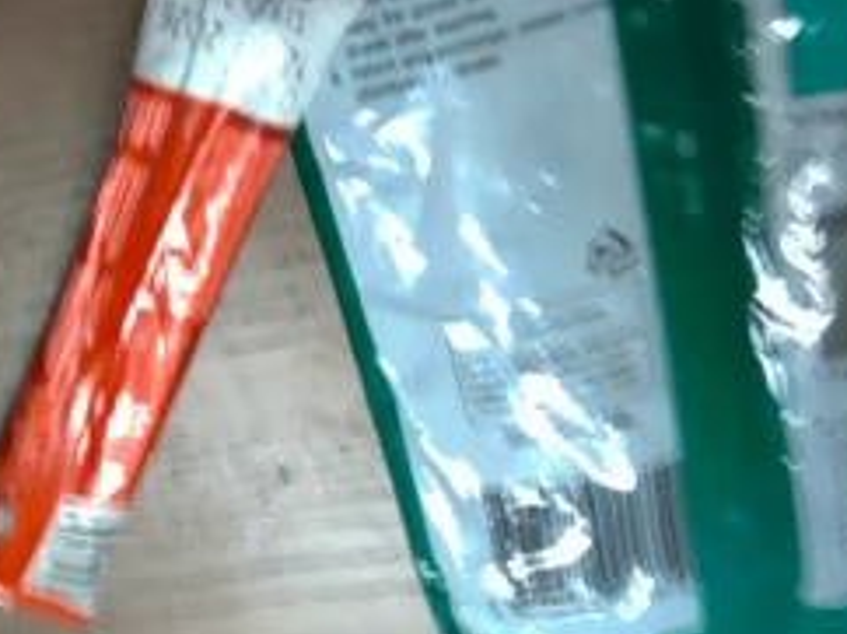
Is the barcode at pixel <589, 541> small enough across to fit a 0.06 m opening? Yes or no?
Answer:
Yes
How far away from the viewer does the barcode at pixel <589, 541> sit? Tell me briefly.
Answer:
Maybe 0.219 m.
